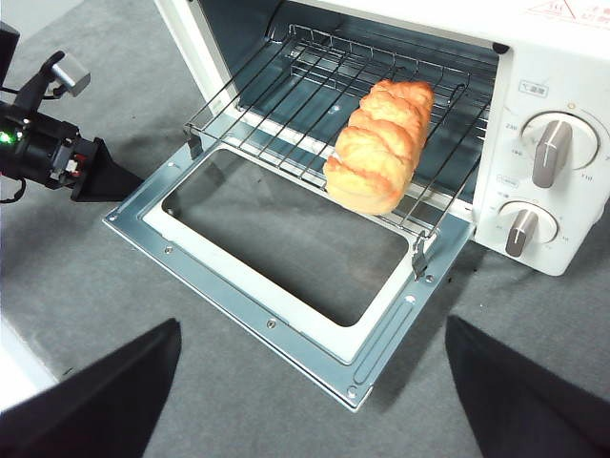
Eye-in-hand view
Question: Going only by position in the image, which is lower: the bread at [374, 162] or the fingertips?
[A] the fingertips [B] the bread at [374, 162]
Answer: A

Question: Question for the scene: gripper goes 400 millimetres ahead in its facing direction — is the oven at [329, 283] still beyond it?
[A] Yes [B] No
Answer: B

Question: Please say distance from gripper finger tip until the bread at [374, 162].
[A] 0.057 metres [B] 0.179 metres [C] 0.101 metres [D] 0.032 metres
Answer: B

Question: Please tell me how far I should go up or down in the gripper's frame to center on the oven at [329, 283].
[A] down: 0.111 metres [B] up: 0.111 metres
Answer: A

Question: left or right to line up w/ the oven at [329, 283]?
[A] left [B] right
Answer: B

